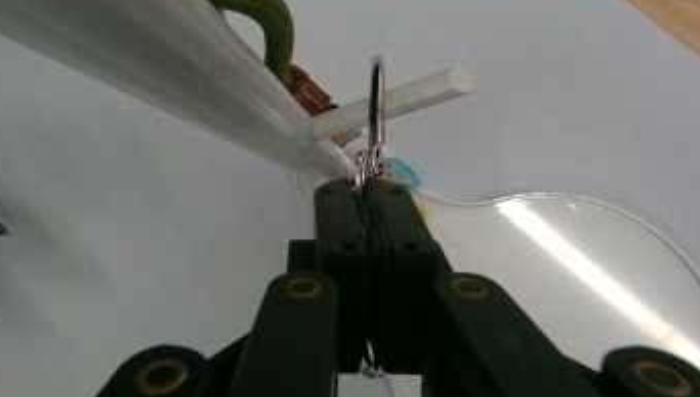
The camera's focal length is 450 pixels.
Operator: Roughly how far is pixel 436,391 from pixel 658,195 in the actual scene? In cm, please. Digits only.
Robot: 23.5
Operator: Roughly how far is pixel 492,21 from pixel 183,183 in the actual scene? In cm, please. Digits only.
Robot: 21.9
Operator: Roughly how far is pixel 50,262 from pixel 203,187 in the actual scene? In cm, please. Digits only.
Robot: 12.9
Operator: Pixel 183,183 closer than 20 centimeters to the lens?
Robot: Nope.
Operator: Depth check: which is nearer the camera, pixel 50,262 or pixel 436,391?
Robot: pixel 436,391
